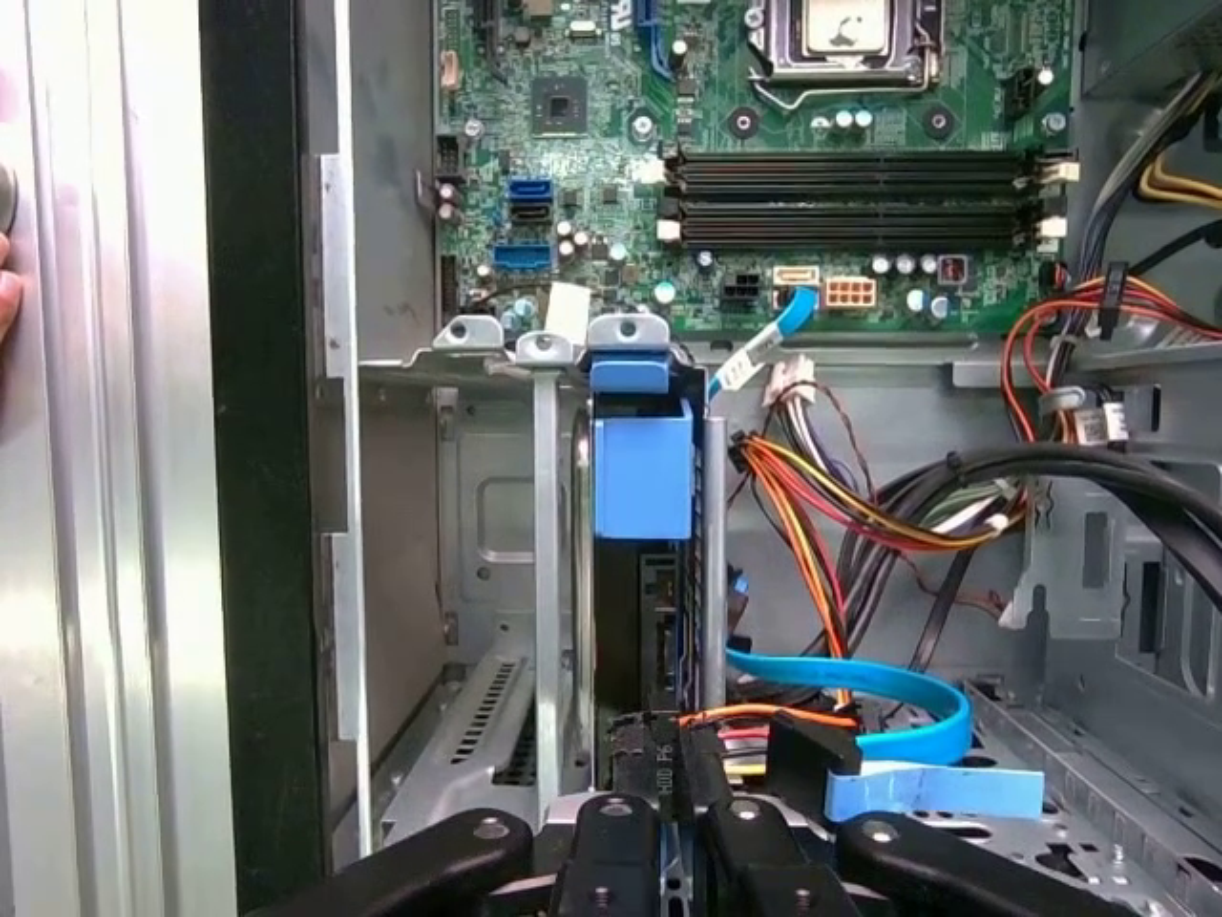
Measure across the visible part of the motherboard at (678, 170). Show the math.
Real span ≈ 24.0 cm
Edge pixels: (436, 170), (1075, 170)
Span in the image = 1075 − 436 = 639 px
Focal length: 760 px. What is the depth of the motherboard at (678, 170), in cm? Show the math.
Distance = focal length × real span ÷ span in the image = 760 × 24.0 ÷ 639 = 28.5 cm
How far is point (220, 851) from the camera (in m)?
0.34
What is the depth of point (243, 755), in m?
0.15
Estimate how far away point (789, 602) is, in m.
0.32
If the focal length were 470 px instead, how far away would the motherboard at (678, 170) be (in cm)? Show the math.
Distance = focal length × real span ÷ span in the image = 470 × 24.0 ÷ 639 = 17.7 cm
